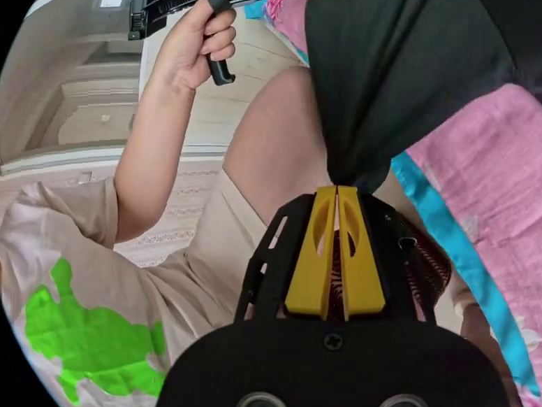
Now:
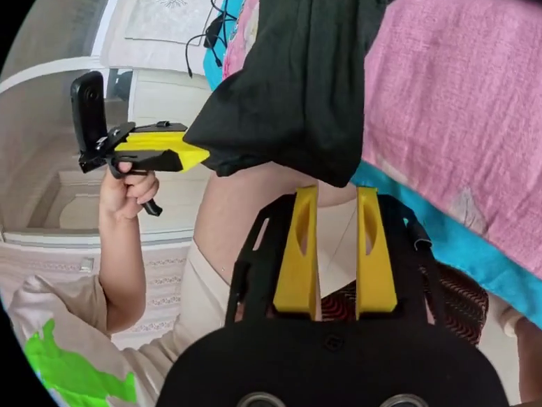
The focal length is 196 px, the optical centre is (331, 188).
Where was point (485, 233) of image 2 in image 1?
[475, 244]
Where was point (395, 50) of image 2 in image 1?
[479, 110]
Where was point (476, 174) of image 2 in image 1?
[487, 212]
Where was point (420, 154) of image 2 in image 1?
[459, 183]
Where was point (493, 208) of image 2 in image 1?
[486, 233]
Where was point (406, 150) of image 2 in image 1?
[451, 174]
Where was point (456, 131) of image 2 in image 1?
[489, 186]
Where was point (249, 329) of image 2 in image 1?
on the gripper
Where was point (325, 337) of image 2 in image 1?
on the gripper
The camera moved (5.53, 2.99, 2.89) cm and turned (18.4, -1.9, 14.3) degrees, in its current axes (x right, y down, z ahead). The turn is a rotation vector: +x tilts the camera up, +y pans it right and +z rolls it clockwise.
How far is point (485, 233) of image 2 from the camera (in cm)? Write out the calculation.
In image 1: (475, 244)
Lens distortion: too large to triangulate
Estimated depth ≈ 8.2 cm
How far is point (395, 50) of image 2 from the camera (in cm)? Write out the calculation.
In image 1: (479, 110)
Lens distortion: too large to triangulate
Estimated depth ≈ 8.1 cm
